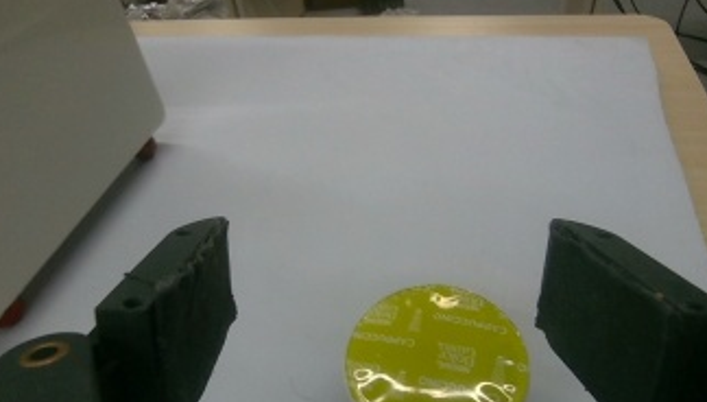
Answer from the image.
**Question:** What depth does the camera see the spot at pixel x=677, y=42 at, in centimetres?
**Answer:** around 38.1 cm

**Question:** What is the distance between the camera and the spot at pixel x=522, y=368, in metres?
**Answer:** around 0.132 m

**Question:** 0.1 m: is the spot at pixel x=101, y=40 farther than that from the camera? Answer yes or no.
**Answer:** yes

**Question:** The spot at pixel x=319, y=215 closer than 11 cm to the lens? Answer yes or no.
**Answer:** no

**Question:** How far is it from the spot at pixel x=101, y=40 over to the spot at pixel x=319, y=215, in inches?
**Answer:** around 5.5 in

